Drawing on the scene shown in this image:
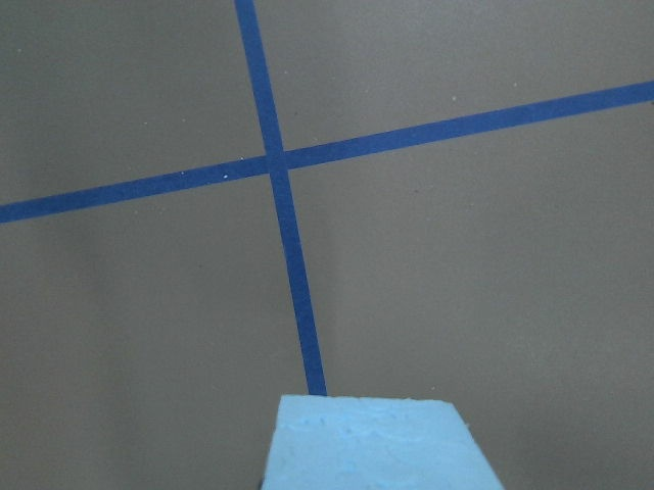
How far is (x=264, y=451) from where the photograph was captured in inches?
10.34

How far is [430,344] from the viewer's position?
25.5cm

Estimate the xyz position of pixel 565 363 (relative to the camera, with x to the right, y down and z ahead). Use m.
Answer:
(0.128, 0.065, 0.253)

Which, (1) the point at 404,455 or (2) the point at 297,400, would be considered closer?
(1) the point at 404,455

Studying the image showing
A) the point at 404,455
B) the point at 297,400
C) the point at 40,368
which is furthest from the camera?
the point at 40,368

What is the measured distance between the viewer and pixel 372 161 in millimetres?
251

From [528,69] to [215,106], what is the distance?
6.54 inches

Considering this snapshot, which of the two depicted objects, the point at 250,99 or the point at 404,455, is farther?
the point at 250,99

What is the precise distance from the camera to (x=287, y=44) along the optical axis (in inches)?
9.82

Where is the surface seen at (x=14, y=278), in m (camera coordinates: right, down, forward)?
(-0.174, 0.020, 0.262)

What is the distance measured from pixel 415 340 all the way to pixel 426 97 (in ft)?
0.426

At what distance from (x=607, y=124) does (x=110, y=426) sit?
1.035ft

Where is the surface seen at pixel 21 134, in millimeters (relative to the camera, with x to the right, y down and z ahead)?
(-168, -60, 258)

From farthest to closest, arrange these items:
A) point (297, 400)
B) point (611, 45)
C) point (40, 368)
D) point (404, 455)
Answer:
point (40, 368) → point (611, 45) → point (297, 400) → point (404, 455)

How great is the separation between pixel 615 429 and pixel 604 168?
0.460ft

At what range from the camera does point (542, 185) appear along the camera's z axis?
248 millimetres

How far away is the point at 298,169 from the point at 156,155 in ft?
0.255

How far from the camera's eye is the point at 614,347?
251mm

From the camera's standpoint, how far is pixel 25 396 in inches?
10.47

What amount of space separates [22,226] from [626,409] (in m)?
0.345

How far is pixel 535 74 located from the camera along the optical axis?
24.5 centimetres

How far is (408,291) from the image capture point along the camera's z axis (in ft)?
0.833

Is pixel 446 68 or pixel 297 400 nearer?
pixel 297 400
